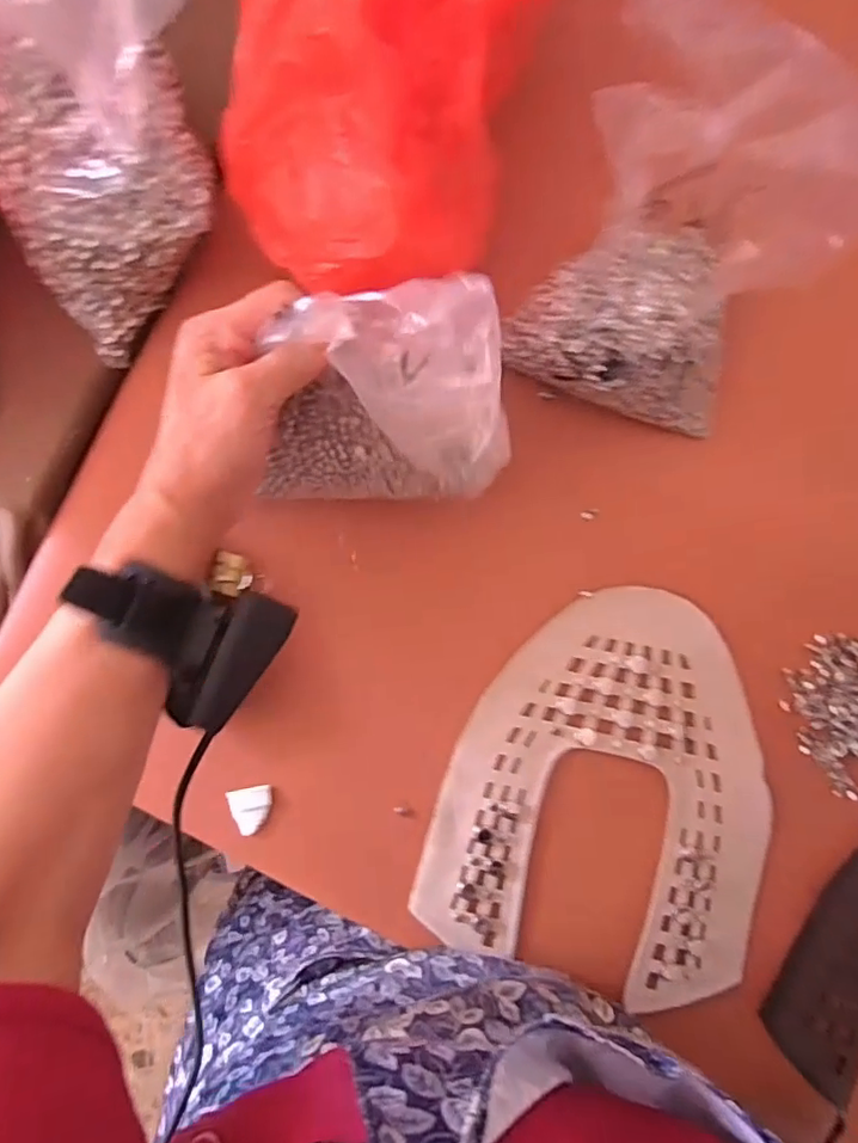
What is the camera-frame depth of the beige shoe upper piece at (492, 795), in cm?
40.9
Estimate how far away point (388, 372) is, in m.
0.279
